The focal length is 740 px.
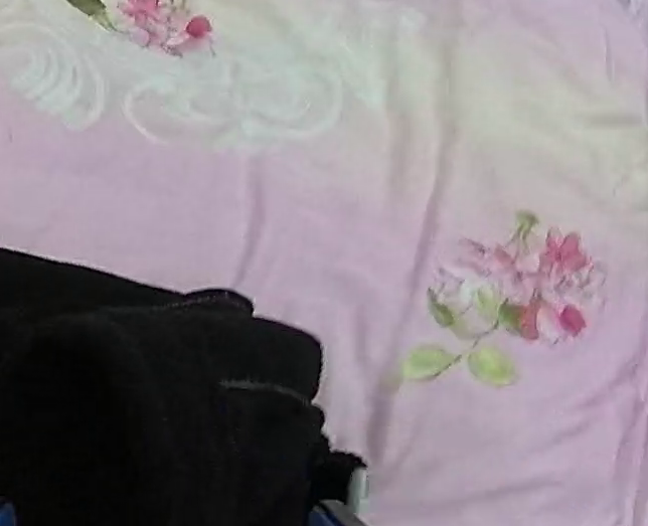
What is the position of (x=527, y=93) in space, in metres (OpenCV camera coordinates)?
(0.151, -0.124, 0.530)

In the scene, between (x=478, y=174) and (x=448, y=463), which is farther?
(x=478, y=174)

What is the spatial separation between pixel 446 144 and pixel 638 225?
0.157 m

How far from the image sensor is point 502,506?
14.77 inches

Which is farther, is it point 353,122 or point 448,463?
point 353,122

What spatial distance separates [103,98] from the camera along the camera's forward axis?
1.493ft

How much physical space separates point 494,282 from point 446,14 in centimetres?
22.4

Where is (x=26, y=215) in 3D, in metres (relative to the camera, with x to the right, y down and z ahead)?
(-0.166, -0.029, 0.404)

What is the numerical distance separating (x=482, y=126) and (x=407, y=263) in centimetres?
12.9

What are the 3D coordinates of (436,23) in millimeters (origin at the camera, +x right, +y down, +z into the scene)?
(89, -178, 545)

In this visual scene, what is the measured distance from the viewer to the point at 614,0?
67.6cm

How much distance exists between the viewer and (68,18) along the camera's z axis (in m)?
0.481

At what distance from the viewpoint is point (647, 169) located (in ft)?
1.825

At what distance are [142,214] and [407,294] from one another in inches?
6.17

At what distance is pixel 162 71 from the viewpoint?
1.558 ft

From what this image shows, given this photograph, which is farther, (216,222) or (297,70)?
(297,70)

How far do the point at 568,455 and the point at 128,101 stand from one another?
0.338 m

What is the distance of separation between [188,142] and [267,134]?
0.050m

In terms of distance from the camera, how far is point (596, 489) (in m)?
0.406

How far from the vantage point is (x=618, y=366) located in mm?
460

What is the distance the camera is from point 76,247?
0.401 meters
